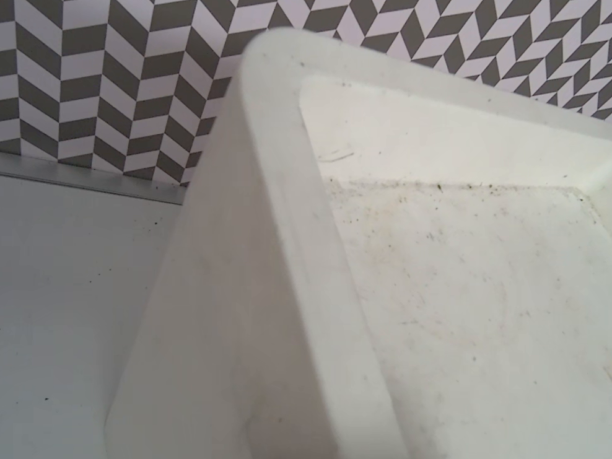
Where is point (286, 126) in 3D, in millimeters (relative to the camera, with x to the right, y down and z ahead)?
(-4, -22, 96)

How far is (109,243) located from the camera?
0.37 meters

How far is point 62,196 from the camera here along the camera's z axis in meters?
0.37

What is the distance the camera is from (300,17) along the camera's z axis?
12.72 inches

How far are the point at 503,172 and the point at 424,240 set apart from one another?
69 millimetres

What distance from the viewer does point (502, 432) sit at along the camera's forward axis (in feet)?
0.43

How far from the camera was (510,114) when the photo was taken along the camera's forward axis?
0.15 meters

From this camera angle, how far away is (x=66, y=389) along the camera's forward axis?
294mm

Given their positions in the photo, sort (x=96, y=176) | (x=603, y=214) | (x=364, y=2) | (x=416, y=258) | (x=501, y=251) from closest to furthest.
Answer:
(x=416, y=258)
(x=501, y=251)
(x=603, y=214)
(x=364, y=2)
(x=96, y=176)

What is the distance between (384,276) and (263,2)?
0.25m

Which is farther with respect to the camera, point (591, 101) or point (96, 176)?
point (591, 101)

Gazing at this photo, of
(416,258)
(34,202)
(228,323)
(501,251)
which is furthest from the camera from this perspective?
(34,202)

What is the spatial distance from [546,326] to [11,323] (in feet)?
1.09

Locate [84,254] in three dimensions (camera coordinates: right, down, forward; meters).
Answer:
(-0.175, 0.020, 0.351)

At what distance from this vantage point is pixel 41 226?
0.35 m

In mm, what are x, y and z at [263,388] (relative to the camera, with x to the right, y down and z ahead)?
(-8, 32, 89)

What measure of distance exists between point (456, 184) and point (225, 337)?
0.13 m

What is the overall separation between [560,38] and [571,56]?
0.03 meters

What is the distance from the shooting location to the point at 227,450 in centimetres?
10.5

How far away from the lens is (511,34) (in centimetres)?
36.9

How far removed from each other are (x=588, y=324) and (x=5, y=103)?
16.25 inches

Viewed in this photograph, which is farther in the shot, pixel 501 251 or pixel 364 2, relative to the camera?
pixel 364 2

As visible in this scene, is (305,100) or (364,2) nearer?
(305,100)
